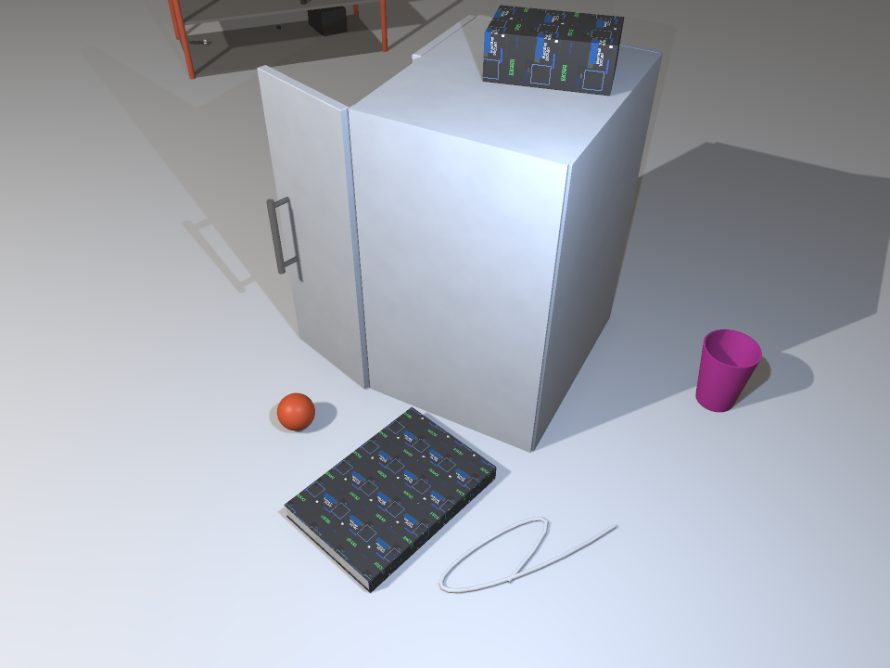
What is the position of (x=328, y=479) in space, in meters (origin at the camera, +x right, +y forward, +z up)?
(-0.161, 1.070, -0.201)

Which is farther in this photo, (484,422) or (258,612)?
(484,422)

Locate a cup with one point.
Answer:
(723, 378)

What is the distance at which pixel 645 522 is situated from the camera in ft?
3.46

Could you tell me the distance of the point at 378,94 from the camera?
94.9 centimetres

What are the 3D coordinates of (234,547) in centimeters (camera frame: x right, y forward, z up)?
(-27.9, 101.9, -28.2)

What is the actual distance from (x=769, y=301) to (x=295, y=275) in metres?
0.85

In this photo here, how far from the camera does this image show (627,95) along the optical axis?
3.130 feet

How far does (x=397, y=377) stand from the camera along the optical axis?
118.6 cm

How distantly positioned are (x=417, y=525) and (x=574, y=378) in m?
0.38

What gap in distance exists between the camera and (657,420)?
3.911ft

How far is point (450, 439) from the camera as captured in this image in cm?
112.6

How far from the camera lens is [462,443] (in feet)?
3.67

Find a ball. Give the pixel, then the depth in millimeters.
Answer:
(296,411), 1133 millimeters

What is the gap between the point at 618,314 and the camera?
1379 mm

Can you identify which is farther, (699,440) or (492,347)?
(699,440)

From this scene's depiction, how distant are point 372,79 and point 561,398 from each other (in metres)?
1.26

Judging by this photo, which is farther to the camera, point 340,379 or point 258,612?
point 340,379

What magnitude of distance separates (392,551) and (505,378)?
0.28 m
